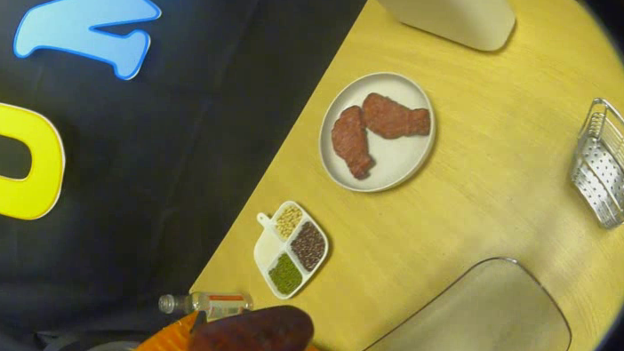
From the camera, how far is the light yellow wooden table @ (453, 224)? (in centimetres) 32.6
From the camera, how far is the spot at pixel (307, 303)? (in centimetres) 44.0
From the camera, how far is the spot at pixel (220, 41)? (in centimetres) 48.8
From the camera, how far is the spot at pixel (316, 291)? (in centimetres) 43.8
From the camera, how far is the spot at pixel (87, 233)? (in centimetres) 47.5
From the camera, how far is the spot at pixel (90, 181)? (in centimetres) 44.7
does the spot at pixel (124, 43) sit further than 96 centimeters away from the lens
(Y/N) N
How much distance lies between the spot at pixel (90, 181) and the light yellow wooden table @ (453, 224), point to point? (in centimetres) 64.2
